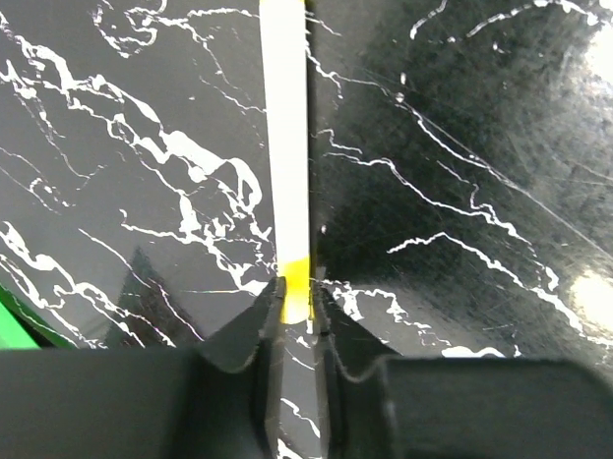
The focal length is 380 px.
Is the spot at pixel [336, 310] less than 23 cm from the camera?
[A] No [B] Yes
B
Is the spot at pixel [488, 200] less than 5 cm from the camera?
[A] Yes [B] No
B
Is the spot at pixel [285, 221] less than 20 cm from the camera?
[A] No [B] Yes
B
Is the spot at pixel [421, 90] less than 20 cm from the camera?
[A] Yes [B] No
A
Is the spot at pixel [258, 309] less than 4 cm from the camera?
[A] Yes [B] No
B
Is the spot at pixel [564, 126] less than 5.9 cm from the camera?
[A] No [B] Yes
A
